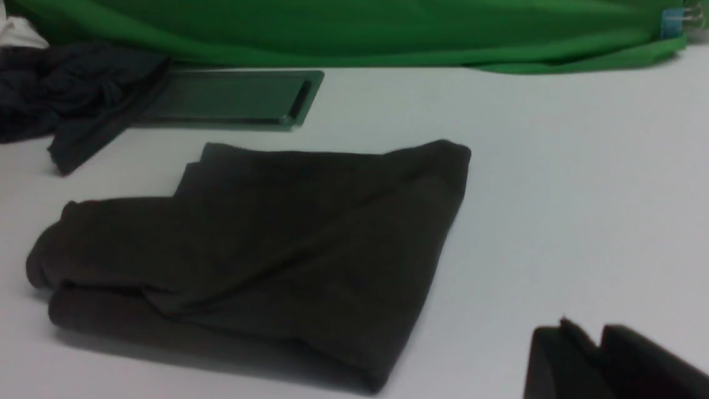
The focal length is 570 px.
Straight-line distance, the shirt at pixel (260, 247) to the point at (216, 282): 5 cm.
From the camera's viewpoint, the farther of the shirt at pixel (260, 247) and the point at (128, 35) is the point at (128, 35).
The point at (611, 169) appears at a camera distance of 53 cm.
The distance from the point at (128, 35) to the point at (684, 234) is 70 cm.
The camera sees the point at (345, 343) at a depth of 41 cm.
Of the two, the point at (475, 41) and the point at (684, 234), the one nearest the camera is the point at (684, 234).
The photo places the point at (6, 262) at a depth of 58 cm.
